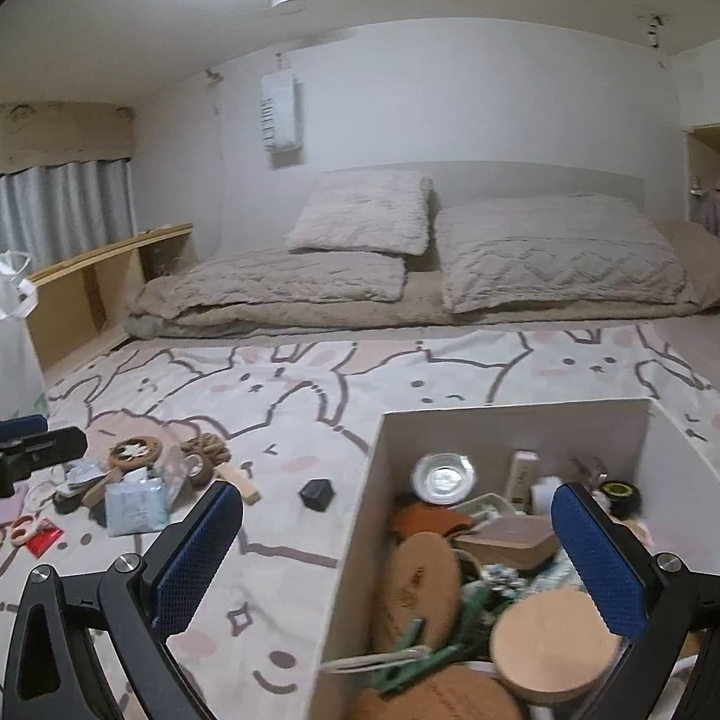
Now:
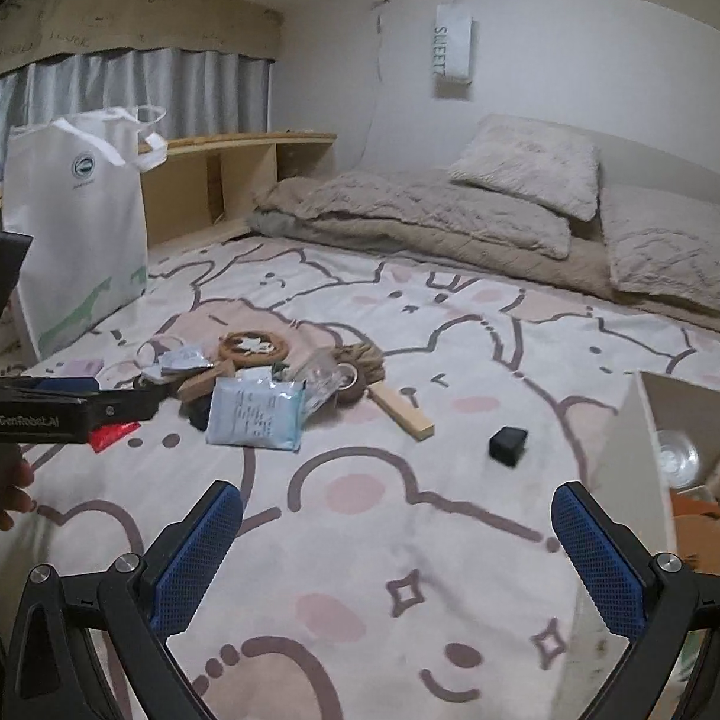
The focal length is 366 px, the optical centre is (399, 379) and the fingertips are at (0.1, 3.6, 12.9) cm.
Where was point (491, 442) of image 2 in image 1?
[301, 495]
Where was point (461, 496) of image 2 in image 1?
[279, 542]
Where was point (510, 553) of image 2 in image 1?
[314, 579]
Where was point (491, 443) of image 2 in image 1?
[302, 496]
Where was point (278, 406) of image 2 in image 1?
[149, 499]
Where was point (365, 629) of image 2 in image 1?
[216, 646]
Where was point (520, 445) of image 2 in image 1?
[326, 492]
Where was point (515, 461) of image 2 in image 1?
[324, 506]
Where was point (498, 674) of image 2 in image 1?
[308, 671]
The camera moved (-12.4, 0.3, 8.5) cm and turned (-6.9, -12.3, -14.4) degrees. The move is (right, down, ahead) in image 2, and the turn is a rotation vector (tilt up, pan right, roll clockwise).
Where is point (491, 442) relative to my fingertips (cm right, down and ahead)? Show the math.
Match in image 1: (301, 495)
Lens distortion: too large to triangulate
Depth by eye ≈ 30.4 cm
Right of the camera ≈ 7.9 cm
Down from the camera ≈ 5.4 cm
From the fingertips = (right, down, depth) − fingertips = (7.9, 5.4, 30.4) − (0.1, 3.6, 12.9) = (7.8, 1.8, 17.5) cm
Between the fingers? no
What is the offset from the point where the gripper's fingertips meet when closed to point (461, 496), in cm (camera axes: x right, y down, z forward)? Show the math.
Match in image 1: (279, 542)
Lens distortion: too large to triangulate
Depth by eye ≈ 27.0 cm
Right of the camera ≈ 4.8 cm
Down from the camera ≈ 9.0 cm
From the fingertips = (right, down, depth) − fingertips = (4.8, 9.0, 27.0) − (0.1, 3.6, 12.9) = (4.7, 5.4, 14.1) cm
Between the fingers? no
